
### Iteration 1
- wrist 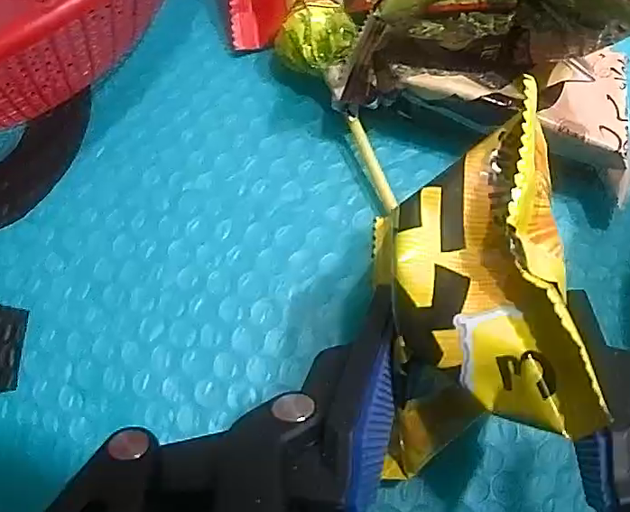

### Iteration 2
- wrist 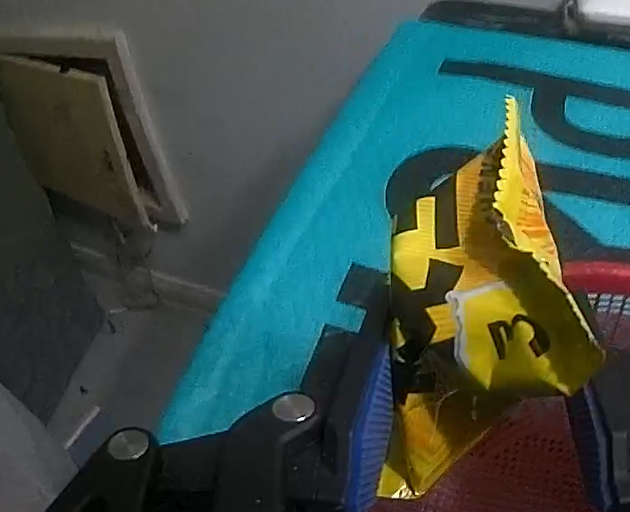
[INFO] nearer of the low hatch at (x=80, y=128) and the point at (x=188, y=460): The point at (x=188, y=460)
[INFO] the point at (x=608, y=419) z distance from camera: 7.3 centimetres
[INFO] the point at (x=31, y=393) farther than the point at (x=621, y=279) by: 79.4 centimetres
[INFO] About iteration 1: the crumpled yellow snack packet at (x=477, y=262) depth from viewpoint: 9.9 centimetres
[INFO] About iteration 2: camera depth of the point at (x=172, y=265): 109.5 centimetres
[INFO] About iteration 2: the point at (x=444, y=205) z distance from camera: 11.0 centimetres
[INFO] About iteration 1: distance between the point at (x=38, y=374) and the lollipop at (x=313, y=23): 13.5 centimetres
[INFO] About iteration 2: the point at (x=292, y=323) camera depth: 25.6 centimetres
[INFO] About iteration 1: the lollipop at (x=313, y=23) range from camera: 16.5 centimetres
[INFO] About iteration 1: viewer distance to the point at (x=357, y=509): 7.5 centimetres
